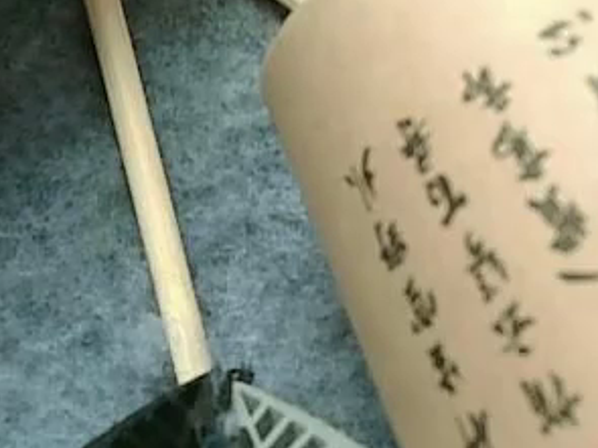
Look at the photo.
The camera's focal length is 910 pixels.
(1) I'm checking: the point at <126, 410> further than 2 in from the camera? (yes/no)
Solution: Yes
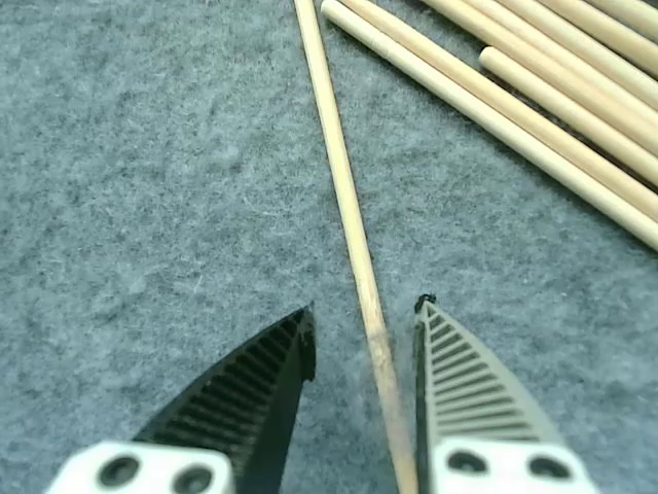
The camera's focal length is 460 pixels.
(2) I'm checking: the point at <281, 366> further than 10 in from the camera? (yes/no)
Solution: No
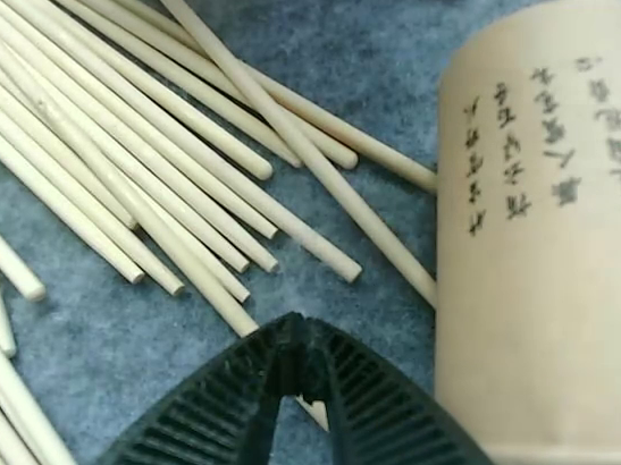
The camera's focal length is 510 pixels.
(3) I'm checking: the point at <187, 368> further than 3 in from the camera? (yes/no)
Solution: Yes
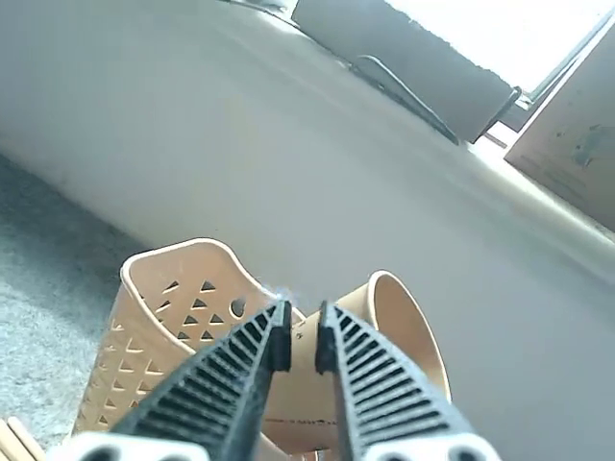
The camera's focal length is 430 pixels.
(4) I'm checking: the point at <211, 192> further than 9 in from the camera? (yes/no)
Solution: Yes
